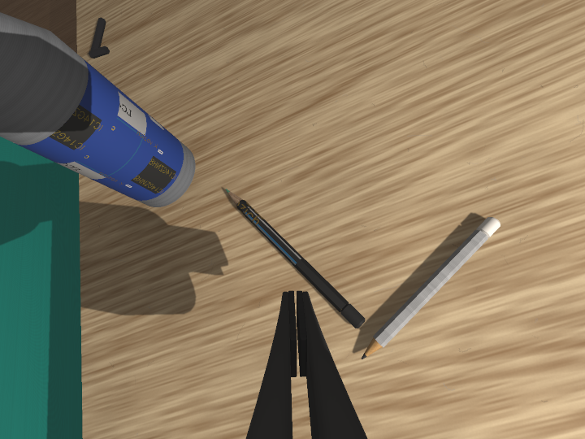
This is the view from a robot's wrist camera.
(1) What's the distance from my viewpoint to the hex key seen at column 97, row 41? Give it in centimetres. A rough figure will do.
Solution: 32 centimetres
(2) Check which of point column 342, row 162 and the bottle seen at column 84, row 119 is farther from the camera.
Solution: Point column 342, row 162
(3) Report the depth value at the pencil seen at column 300, row 262. Give it in centimetres. A rough figure will do.
Solution: 18 centimetres
(4) What distance separates point column 436, row 146 from the camera? Give it in centimetres. A rough figure will do.
Solution: 18 centimetres
(5) Estimate depth: point column 166, row 240. Give it in centimetres. A rough figure will do.
Solution: 22 centimetres
(6) Is it point column 508, row 7 or point column 404, row 377 that's closer to the camera?
Solution: Point column 404, row 377
(7) The pencil seen at column 300, row 262 from the bottle seen at column 84, row 119, distance? Give it in centimetres. A rough figure will do.
Solution: 14 centimetres
(8) Tell which is farther away: point column 142, row 266 or point column 54, row 367.
Solution: Point column 54, row 367
